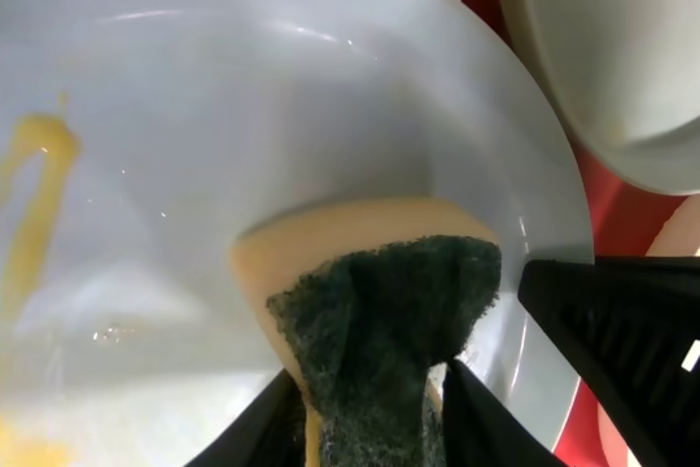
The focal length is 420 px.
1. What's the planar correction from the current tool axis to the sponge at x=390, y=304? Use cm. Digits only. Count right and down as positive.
(0.3, -2.4)
